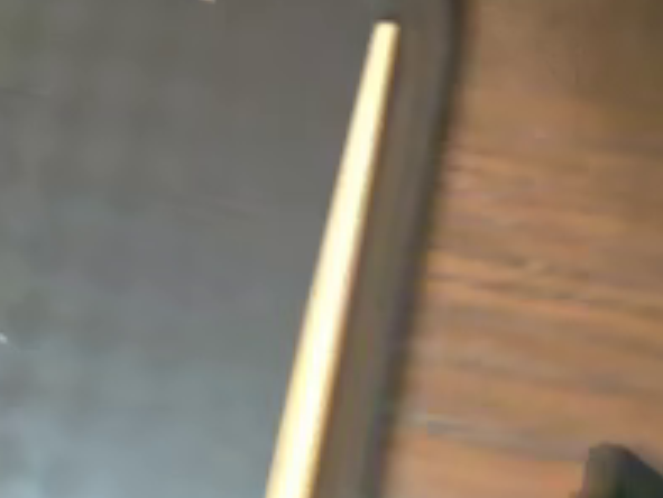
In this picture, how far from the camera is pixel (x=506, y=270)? about 10.3 inches
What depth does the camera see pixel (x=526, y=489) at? about 10.2 inches
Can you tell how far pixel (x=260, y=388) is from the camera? about 10.4 inches
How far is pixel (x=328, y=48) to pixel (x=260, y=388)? about 3.3 inches
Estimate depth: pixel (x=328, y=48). about 10.5 inches
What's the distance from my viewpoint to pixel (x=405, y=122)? about 10.4 inches
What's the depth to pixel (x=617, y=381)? about 10.2 inches
